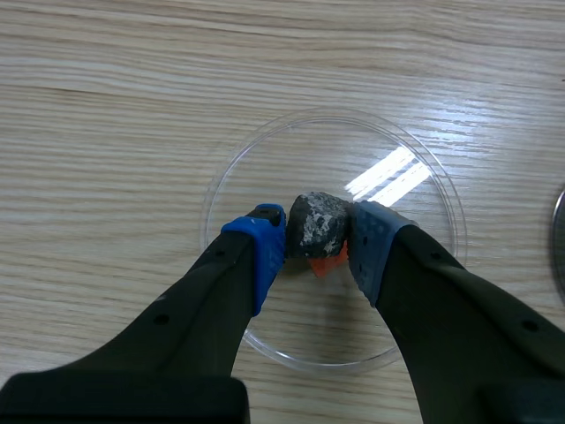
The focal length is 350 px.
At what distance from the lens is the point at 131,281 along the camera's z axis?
0.418 ft

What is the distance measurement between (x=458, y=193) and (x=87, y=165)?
14.5cm

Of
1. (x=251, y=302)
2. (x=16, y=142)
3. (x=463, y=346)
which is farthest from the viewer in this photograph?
(x=16, y=142)

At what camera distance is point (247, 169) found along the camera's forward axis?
0.135 metres

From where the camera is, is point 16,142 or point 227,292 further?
point 16,142

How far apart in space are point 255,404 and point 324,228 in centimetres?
6.6

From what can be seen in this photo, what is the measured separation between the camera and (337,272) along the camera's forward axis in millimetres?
128

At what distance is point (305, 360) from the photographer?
0.122m

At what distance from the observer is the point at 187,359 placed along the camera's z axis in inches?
2.76

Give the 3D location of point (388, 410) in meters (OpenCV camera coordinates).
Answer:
(0.036, 0.067, 0.119)

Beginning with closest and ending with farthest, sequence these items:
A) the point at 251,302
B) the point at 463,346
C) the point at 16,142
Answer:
the point at 463,346
the point at 251,302
the point at 16,142

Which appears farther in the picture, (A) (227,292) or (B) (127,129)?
(B) (127,129)

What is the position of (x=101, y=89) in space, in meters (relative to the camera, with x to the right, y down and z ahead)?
(-0.075, -0.053, 0.141)

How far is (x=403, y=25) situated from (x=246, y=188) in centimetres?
9.6

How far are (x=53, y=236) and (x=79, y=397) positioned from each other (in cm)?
10.3

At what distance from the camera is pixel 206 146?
5.37 inches

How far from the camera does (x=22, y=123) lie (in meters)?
0.138

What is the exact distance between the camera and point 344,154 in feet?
0.445

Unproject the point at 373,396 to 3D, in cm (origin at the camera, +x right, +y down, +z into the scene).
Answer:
(3.1, 6.2, 12.0)

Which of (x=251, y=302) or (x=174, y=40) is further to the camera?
(x=174, y=40)

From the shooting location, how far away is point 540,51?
14.3 cm

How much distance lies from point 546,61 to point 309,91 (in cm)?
10.0
